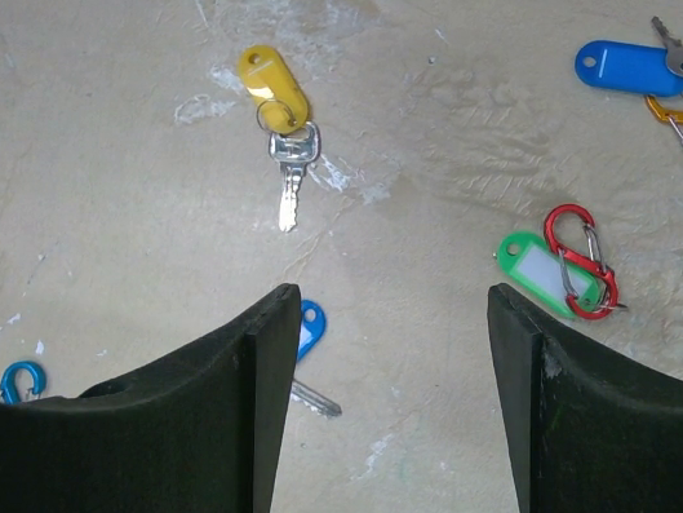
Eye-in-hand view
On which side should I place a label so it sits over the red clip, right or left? right
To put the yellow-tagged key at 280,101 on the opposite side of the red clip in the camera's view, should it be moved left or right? right
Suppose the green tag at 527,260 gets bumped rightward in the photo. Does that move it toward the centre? no
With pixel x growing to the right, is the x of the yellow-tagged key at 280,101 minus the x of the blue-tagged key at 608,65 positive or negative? negative
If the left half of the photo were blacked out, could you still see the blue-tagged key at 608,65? yes
